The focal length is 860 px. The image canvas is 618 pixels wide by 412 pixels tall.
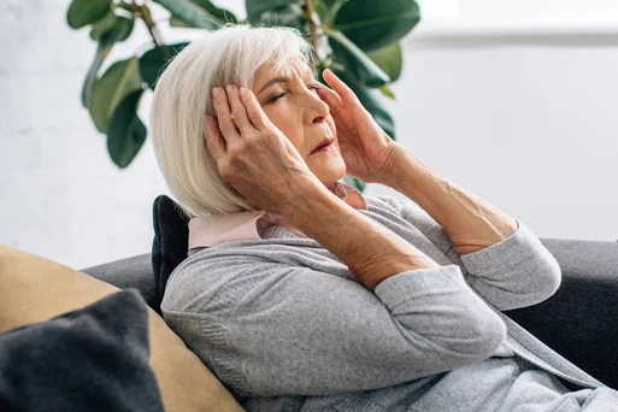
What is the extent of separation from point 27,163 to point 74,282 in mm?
1426

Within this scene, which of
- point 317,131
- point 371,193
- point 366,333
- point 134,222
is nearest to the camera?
point 366,333

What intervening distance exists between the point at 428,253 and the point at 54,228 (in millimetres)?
1429

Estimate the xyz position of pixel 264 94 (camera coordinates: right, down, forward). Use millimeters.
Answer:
(-72, -179, 1389)

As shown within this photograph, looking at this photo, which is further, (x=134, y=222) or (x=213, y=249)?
(x=134, y=222)

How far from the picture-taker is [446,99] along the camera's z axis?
3.34m

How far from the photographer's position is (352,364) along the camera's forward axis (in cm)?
115

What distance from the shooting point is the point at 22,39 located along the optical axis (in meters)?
2.42

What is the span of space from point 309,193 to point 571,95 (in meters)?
2.05

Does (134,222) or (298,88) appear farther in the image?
(134,222)

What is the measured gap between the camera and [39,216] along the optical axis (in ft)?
8.24

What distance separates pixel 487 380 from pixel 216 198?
50 centimetres

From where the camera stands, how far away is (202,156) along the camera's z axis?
1.35m

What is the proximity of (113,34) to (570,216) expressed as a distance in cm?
176

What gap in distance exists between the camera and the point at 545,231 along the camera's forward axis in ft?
10.5

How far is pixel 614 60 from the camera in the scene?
9.65ft

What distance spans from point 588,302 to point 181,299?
2.59 ft

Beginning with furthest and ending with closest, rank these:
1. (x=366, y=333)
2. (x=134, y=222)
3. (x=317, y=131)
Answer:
(x=134, y=222), (x=317, y=131), (x=366, y=333)

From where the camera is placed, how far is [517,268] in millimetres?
1447

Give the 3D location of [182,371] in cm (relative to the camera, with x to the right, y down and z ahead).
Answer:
(-16, 21, 111)

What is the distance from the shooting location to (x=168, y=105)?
4.46 feet

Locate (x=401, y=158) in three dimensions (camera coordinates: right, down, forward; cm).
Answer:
(17, -9, 157)

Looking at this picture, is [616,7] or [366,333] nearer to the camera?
[366,333]
